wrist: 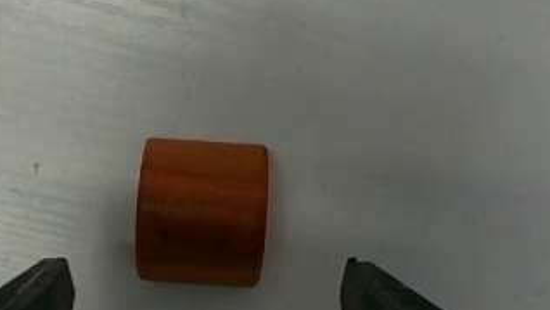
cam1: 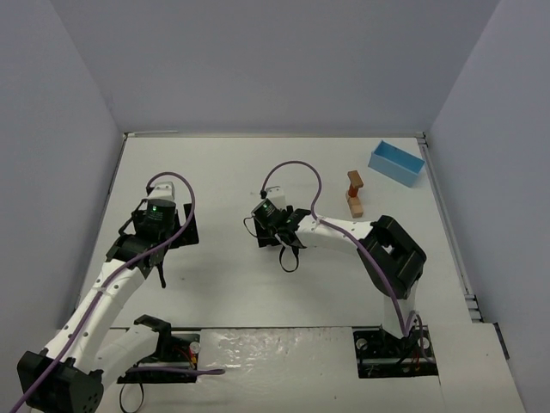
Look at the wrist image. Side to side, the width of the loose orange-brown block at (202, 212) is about 1.2in.
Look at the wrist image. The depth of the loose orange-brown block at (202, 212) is 6.2in.
